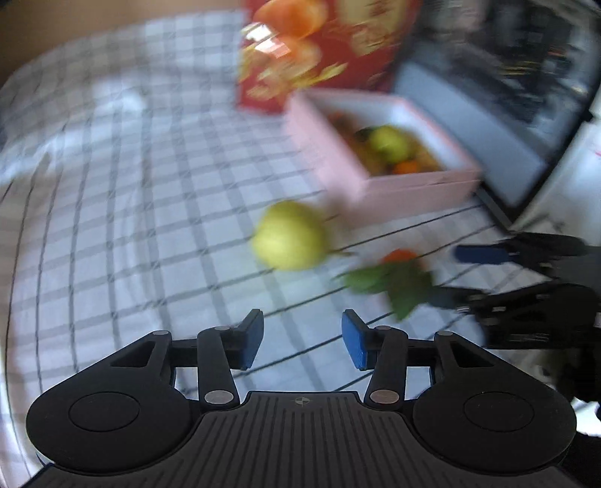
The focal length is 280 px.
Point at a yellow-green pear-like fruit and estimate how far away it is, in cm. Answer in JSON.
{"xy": [289, 235], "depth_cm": 21.2}
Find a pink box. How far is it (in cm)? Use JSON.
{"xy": [338, 150], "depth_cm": 27.2}
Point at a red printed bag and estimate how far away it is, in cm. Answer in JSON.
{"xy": [319, 49], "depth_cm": 33.2}
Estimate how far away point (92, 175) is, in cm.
28.4
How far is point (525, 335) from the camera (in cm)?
11.6
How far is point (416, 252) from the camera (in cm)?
29.0
